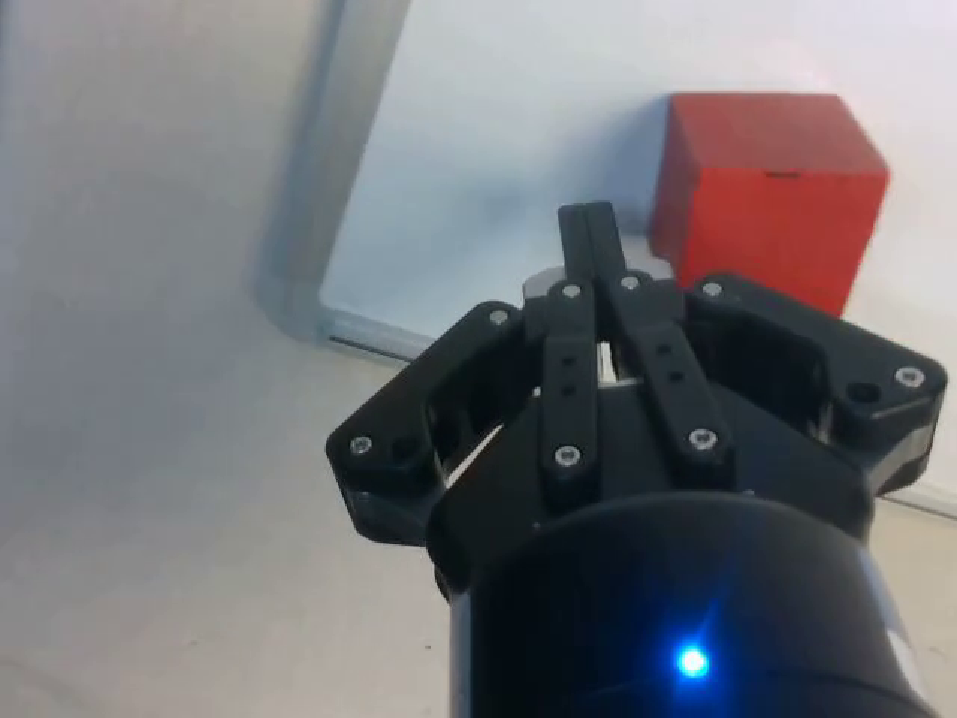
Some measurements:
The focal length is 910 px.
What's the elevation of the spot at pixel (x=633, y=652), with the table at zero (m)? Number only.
0.205
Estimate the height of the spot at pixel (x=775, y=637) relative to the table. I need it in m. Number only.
0.205
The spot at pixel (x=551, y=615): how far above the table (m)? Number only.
0.197
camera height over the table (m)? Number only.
0.268
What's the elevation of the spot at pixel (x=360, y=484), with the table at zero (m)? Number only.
0.153
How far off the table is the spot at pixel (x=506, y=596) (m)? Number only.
0.191
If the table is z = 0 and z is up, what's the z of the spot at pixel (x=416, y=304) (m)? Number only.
0.000
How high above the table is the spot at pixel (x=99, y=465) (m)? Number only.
0.000
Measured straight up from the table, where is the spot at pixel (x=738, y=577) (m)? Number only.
0.196
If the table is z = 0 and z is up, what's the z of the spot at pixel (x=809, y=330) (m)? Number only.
0.129
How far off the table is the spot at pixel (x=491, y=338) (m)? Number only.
0.120
